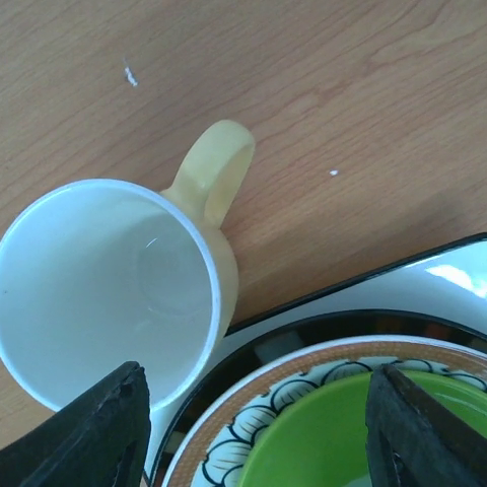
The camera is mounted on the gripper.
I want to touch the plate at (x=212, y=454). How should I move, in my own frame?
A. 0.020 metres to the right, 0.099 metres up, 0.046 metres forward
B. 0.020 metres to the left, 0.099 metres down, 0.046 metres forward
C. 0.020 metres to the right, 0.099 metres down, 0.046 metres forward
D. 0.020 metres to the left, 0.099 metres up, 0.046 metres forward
B

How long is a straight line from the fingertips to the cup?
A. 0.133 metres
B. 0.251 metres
A

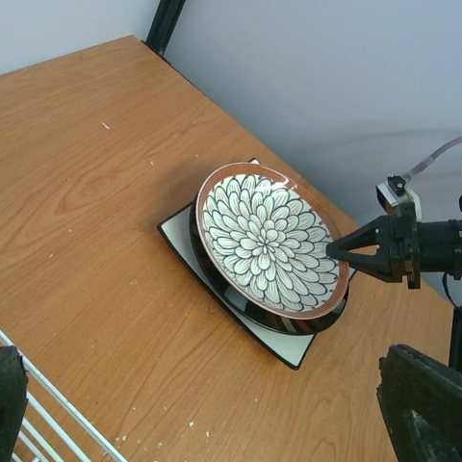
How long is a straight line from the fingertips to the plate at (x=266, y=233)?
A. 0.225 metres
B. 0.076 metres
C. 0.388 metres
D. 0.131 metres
C

